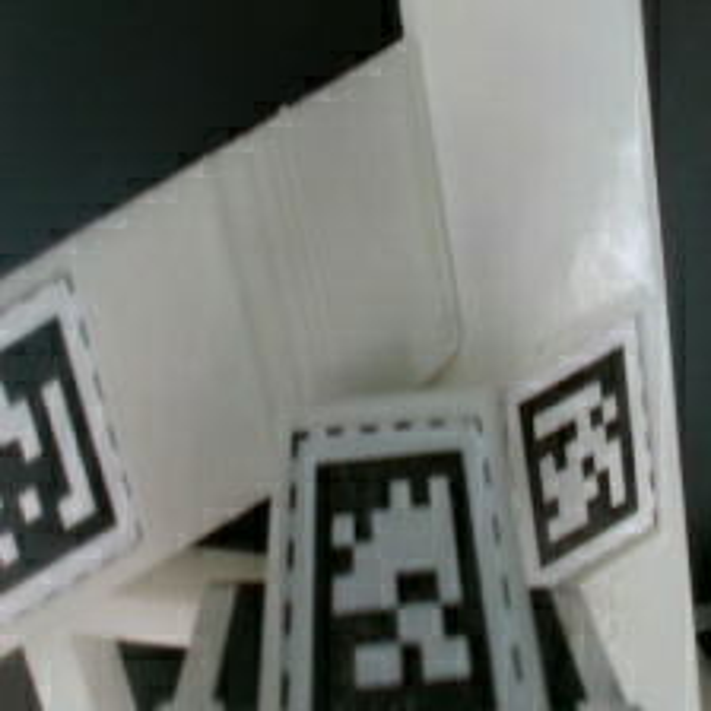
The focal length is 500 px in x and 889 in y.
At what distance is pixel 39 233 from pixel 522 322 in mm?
92

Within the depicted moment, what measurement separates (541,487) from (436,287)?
0.099 ft

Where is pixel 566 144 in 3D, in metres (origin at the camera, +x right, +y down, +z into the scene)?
(0.034, -0.019, 0.084)

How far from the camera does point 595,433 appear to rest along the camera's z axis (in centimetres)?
9.2

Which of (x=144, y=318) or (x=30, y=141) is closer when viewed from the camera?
(x=144, y=318)

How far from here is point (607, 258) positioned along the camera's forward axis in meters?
0.09

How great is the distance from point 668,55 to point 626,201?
0.03 metres

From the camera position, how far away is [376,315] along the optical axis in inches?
3.14

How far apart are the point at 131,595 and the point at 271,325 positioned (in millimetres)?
37

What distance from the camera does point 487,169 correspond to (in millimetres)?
83

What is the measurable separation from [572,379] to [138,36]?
0.09 metres

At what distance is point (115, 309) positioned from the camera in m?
0.07

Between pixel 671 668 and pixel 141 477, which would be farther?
pixel 671 668

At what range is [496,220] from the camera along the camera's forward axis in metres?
0.08

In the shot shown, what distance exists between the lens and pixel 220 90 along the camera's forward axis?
0.10m

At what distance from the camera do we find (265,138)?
73 millimetres

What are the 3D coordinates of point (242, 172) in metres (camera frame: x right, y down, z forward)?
(-0.017, -0.015, 0.073)

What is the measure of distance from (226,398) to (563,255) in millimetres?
58

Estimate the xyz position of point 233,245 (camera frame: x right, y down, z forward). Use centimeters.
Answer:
(-1.9, -0.9, 7.4)

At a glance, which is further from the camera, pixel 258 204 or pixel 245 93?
pixel 245 93

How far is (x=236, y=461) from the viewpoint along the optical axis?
0.08m
